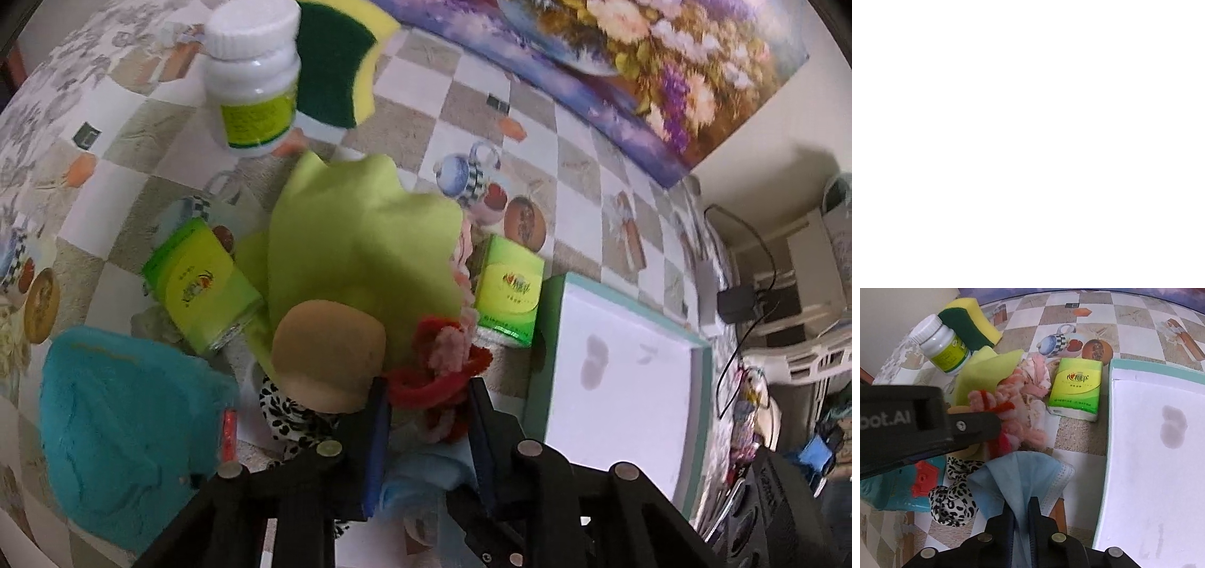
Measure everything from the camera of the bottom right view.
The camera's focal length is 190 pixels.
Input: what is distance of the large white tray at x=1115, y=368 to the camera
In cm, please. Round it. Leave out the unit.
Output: 17
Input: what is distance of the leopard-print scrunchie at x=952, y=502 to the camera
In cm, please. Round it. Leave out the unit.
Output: 13
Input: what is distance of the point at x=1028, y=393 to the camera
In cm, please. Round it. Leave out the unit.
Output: 18
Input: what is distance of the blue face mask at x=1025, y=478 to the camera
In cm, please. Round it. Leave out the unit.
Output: 12
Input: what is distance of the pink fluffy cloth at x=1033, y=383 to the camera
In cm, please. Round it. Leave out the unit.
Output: 18
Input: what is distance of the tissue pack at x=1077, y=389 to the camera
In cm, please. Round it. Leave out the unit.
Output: 17
